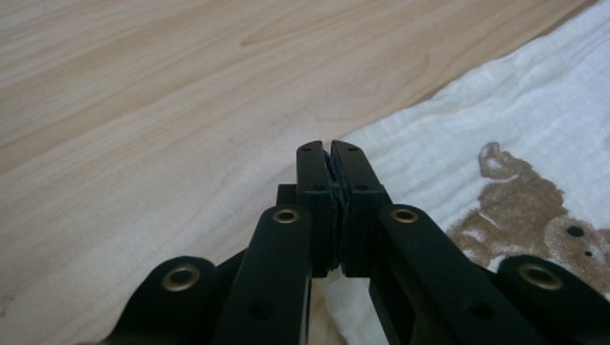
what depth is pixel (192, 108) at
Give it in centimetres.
About 15.4 centimetres
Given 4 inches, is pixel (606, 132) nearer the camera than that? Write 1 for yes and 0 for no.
0
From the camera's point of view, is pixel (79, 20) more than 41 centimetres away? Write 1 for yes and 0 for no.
0
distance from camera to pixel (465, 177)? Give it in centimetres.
About 14.6 centimetres
